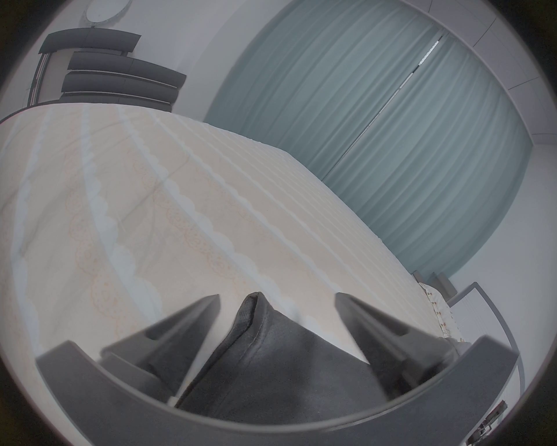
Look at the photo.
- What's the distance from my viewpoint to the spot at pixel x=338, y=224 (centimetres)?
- Close to 42.7 centimetres.
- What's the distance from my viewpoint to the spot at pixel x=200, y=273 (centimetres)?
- Close to 10.0 centimetres.
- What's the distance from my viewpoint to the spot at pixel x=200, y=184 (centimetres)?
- Close to 17.2 centimetres.
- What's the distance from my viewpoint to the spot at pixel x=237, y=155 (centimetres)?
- Close to 33.2 centimetres.
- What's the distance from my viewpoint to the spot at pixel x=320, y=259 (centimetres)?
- Close to 21.8 centimetres.
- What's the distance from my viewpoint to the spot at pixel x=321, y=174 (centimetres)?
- Close to 127.0 centimetres.
